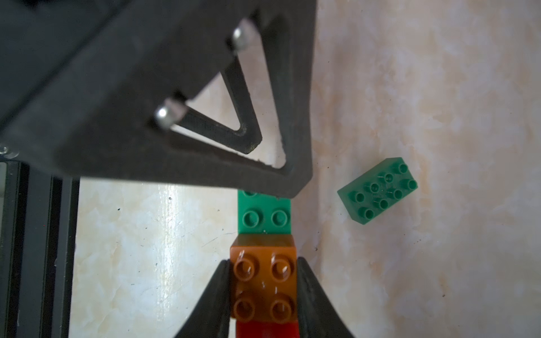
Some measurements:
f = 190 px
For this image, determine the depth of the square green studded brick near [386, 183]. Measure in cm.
17.5 cm.

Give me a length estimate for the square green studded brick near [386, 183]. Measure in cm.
6.6 cm.

